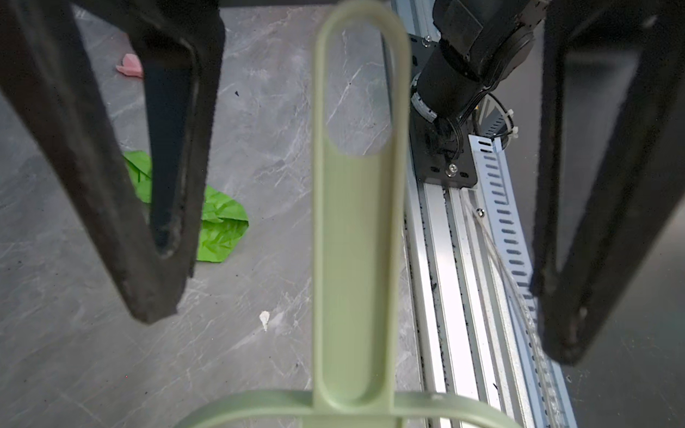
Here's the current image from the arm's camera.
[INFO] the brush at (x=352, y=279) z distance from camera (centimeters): 8
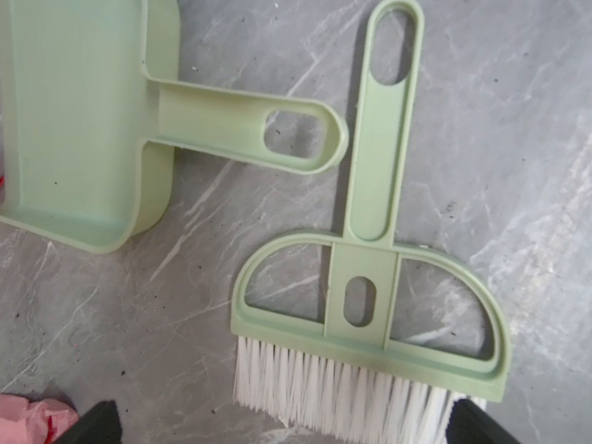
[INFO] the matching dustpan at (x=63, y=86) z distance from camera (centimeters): 16
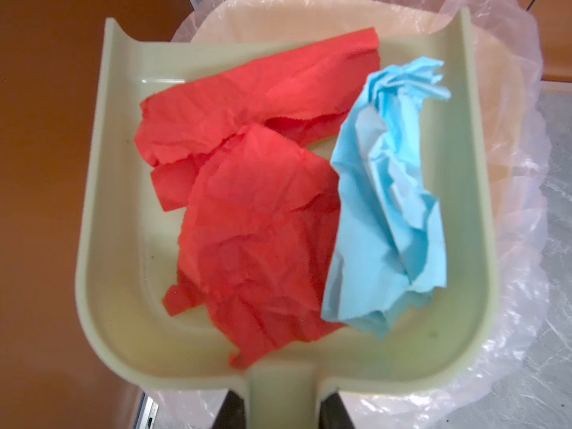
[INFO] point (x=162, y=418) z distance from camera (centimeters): 39
